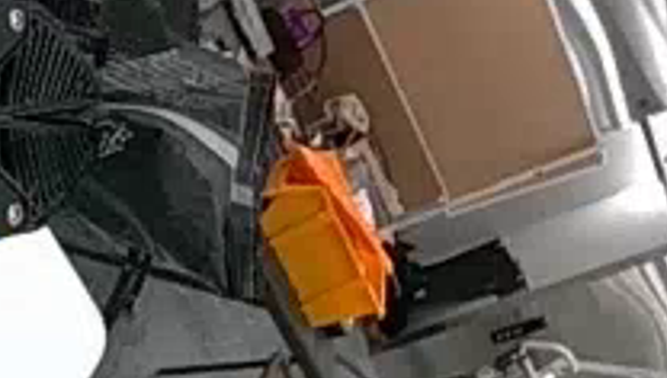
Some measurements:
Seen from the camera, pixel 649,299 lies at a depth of 4939 mm.
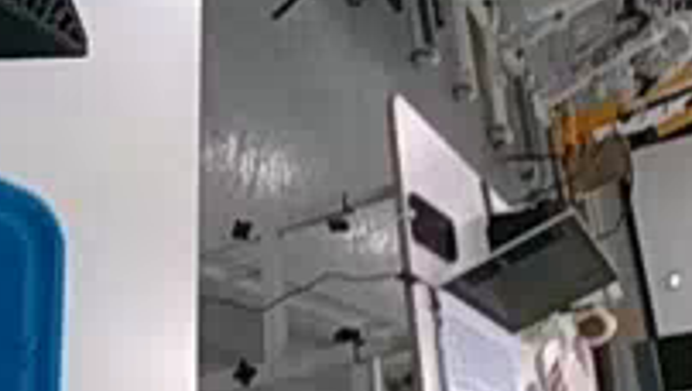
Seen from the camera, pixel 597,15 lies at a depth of 5126 mm.
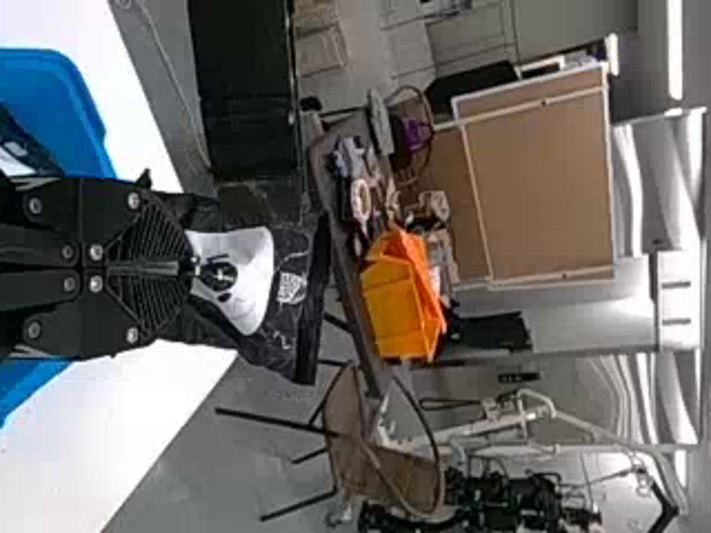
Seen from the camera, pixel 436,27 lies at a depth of 5273 mm.
